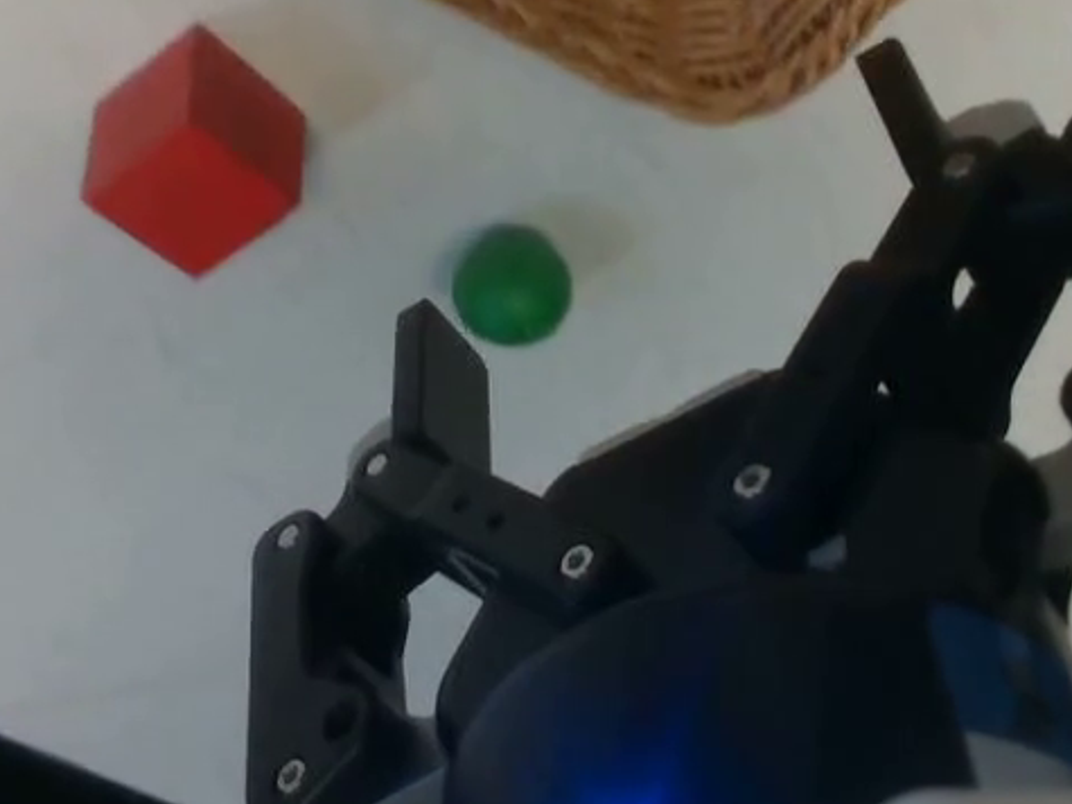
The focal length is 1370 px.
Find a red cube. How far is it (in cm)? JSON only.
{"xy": [197, 147], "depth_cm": 41.2}
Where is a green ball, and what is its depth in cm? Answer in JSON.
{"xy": [513, 276], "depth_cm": 49.1}
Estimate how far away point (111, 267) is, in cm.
51.3
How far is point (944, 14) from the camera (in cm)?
45.8
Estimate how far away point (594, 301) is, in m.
0.547
